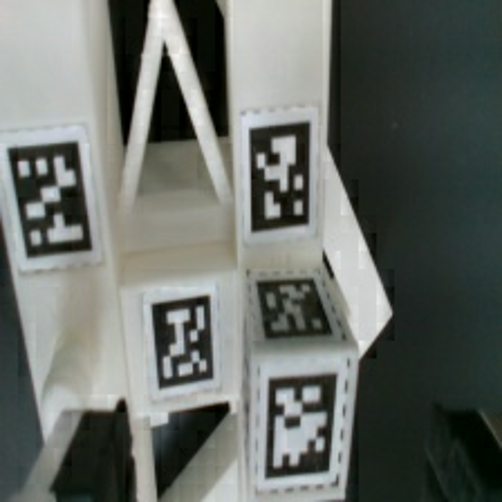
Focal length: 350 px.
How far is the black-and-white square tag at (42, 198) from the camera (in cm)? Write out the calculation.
Real size: about 2.4 cm
Edges: (8, 203), (93, 193)
Size in pixels = sqrt((93 - 8)^2 + (203 - 193)^2) = 86 px
Depth = focal length * real size / size in pixels = 350 * 2.4 / 86 = 9.8 cm
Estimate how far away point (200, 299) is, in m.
0.121
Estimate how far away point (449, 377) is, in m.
0.273
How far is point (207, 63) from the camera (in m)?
0.200
